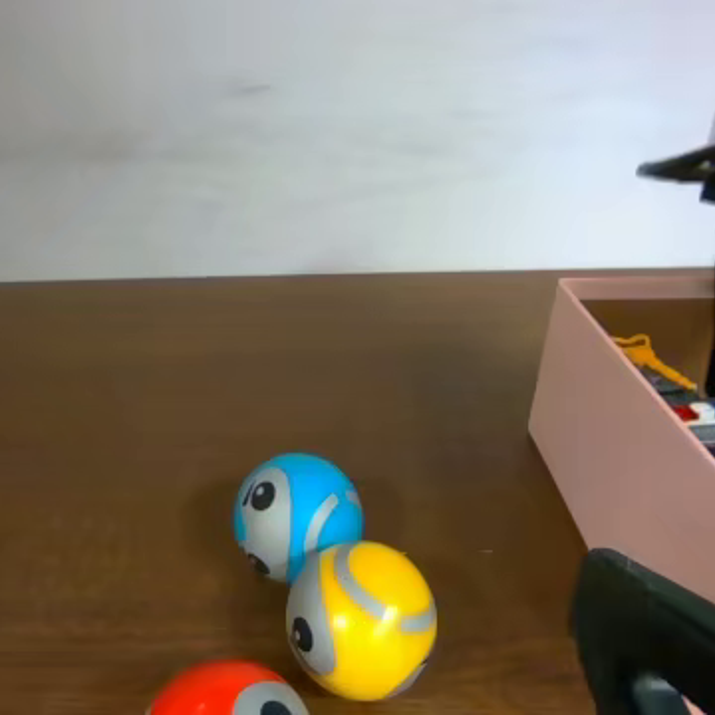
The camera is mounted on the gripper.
Query: After a horizontal flip of the picture, which one should I tell a viewer is the rightmost, the yellow ball seen at (x=360, y=598) or the red ball seen at (x=227, y=686)?
Result: the red ball
Query: Would pulling the red ball seen at (x=227, y=686) to the left bring it closer to the centre of the photo?
Result: no
